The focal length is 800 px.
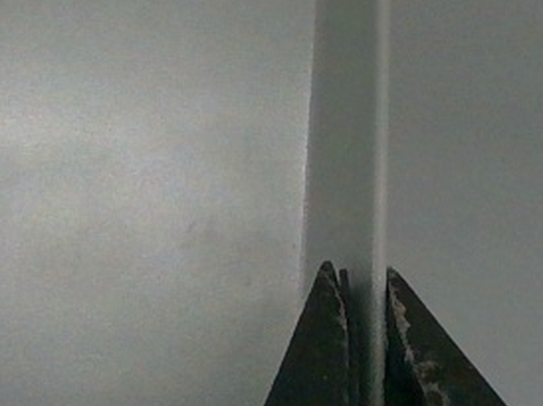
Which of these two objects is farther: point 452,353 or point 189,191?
point 189,191

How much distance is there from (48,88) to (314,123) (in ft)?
0.128

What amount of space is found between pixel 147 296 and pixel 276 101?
0.108ft

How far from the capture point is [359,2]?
106 millimetres

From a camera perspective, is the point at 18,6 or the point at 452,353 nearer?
the point at 452,353

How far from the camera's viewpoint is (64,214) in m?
0.109

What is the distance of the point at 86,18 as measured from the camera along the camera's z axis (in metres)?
0.120

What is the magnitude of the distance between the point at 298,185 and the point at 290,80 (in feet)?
0.055

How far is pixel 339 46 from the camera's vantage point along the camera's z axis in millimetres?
110

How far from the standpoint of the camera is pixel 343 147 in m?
0.103

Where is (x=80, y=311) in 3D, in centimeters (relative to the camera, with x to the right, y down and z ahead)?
(-2.5, 1.4, 10.6)

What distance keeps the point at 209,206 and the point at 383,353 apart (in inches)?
1.36

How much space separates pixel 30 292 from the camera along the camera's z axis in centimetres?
10.7

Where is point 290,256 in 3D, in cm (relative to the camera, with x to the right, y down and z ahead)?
(0.3, 0.7, 10.9)

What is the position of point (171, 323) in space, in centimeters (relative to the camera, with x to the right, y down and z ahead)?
(-1.3, 1.6, 10.6)

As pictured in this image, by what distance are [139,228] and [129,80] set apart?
0.023 metres

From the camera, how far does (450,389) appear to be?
0.077 meters

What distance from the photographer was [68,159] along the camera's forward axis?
0.111 m

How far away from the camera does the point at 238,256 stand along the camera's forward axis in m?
0.108

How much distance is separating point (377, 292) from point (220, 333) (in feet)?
0.082
